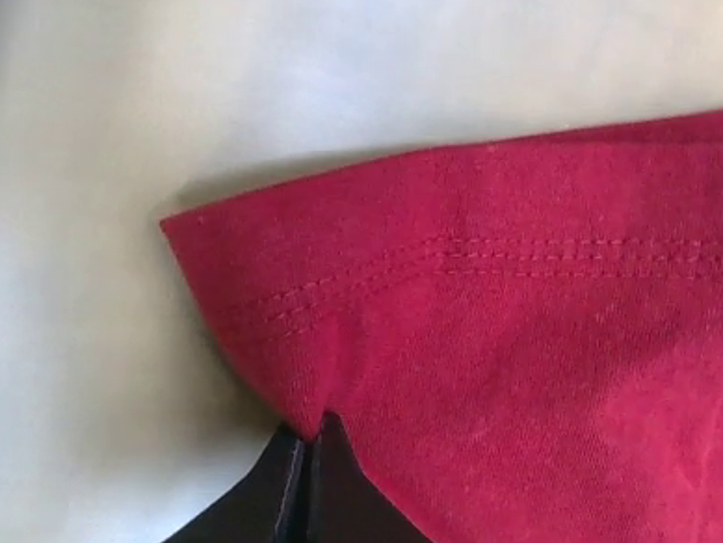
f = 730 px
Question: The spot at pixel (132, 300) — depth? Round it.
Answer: The spot at pixel (132, 300) lies at roughly 0.13m from the camera.

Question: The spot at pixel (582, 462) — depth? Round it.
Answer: The spot at pixel (582, 462) lies at roughly 0.15m from the camera.

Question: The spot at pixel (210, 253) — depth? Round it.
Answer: The spot at pixel (210, 253) lies at roughly 0.13m from the camera.

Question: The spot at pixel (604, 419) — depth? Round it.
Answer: The spot at pixel (604, 419) lies at roughly 0.15m from the camera.

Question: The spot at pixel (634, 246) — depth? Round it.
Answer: The spot at pixel (634, 246) lies at roughly 0.15m from the camera.

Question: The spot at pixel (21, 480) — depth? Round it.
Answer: The spot at pixel (21, 480) lies at roughly 0.14m from the camera.

